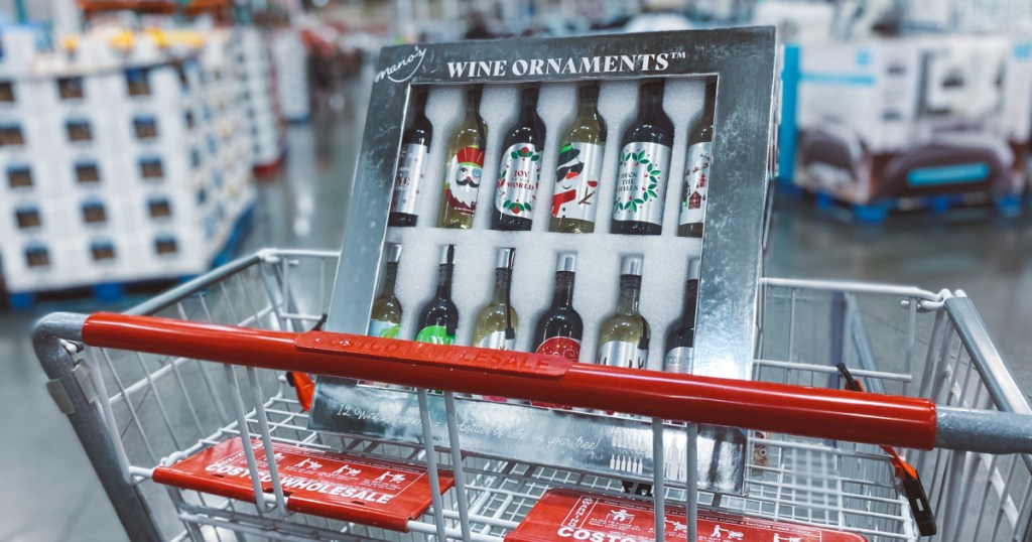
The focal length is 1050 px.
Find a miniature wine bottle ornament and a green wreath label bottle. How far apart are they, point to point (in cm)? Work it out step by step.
Miniature wine bottle ornament: pixel (697, 169), depth ≈ 77.7 cm
Green wreath label bottle: pixel (643, 167), depth ≈ 79.0 cm
Gap in the image plane ≈ 3.9 cm
Depth gap = 79.0 − 77.7 = 1.3 cm
Distance = √(gap in the image plane² + depth gap²) = √(3.9² + 1.3²) = 4.1 cm
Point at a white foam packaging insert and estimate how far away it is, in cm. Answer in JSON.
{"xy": [539, 238], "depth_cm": 81.2}
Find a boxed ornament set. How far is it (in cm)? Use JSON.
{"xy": [561, 227], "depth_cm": 81.0}
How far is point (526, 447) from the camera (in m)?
0.751
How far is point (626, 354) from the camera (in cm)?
76.9
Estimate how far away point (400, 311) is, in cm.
84.2
